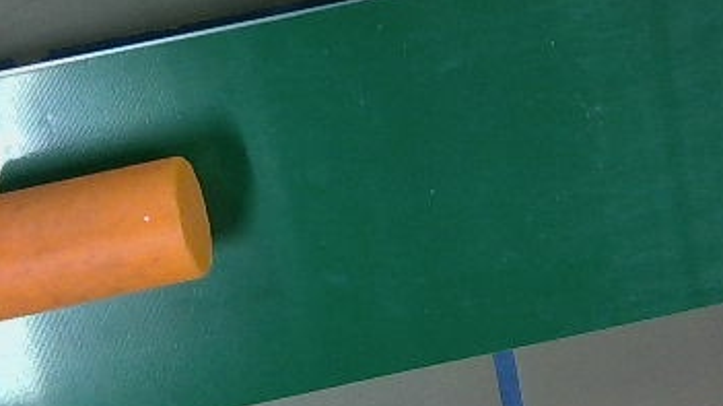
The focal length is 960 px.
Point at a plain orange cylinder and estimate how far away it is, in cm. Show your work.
Pixel: (120, 231)
Edges: (66, 180), (91, 299)
Apparent span = √((91 − 66)² + (299 − 180)²) = 122 px
Physical span ≈ 4.3 cm
Distance from the camera = focal length × physical span / apparent span = 960 × 4.3 / 122 = 33.8 cm
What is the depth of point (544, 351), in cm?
46.0
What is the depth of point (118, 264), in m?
0.337
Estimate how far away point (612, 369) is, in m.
0.464
